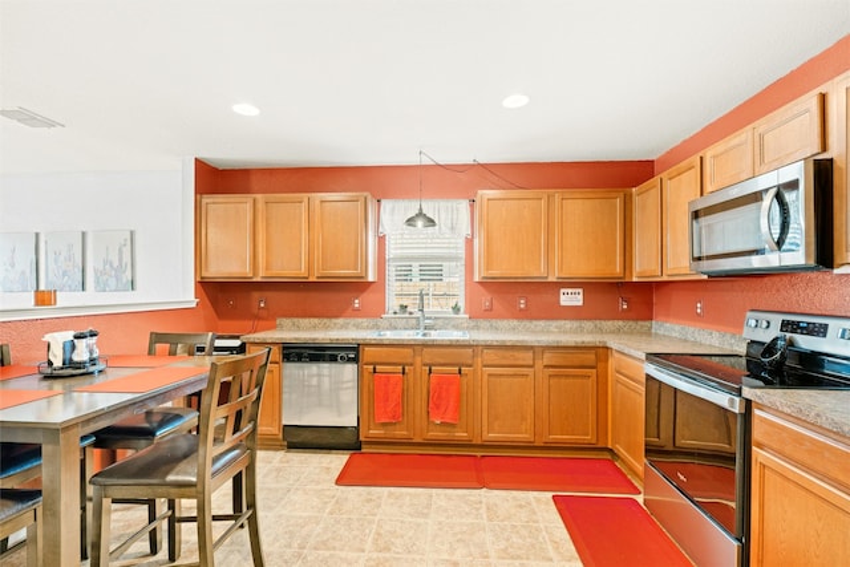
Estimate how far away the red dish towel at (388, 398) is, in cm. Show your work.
Endpoints: (388, 372), (388, 423)
Physical span ≈ 40.5 cm
Span in the image = 423 − 372 = 51 px
Focal length ≈ 400 px
Depth = focal length × physical span ÷ span in the image = 400 × 40.5 ÷ 51 = 317.6 cm
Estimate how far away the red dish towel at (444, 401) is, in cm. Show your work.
Endpoints: (444, 373), (444, 424)
Physical span ≈ 40.0 cm
Span in the image = 424 − 373 = 51 px
Depth = focal length × physical span ÷ span in the image = 400 × 40.0 ÷ 51 = 313.7 cm
